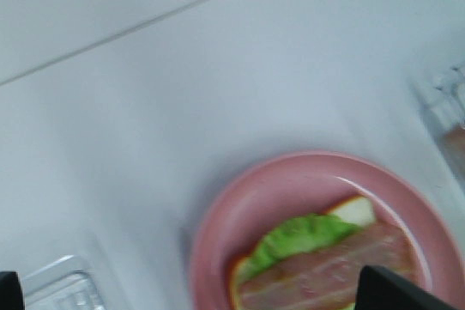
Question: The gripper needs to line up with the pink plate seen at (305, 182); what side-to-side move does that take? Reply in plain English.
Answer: Centering the tool tip on the pink plate seen at (305, 182) calls for a sideways translation of 9.6 cm right.

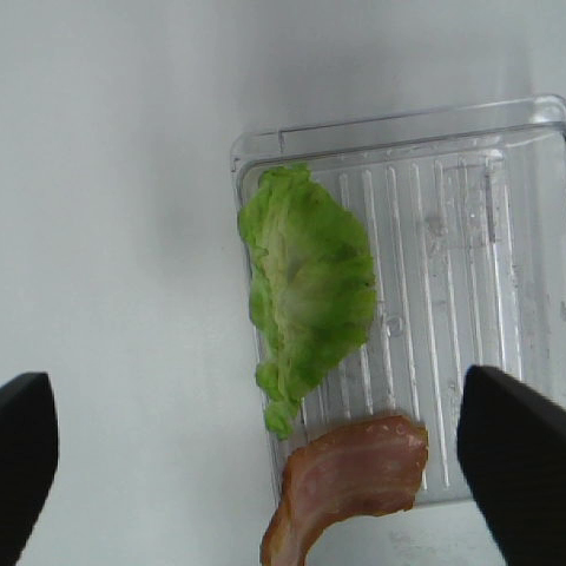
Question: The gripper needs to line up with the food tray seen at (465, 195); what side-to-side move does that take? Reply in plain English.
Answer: Centering the tool tip on the food tray seen at (465, 195) calls for a sideways translation of 10.1 cm right.

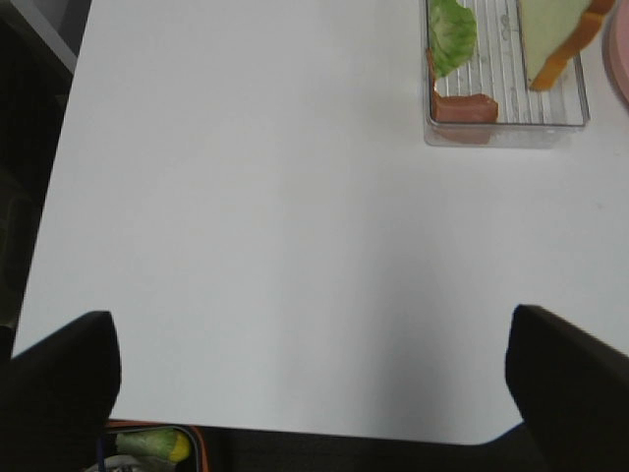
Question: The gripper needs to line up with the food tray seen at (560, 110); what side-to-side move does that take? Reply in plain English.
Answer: Centering the tool tip on the food tray seen at (560, 110) calls for a sideways translation of 24.0 cm right.

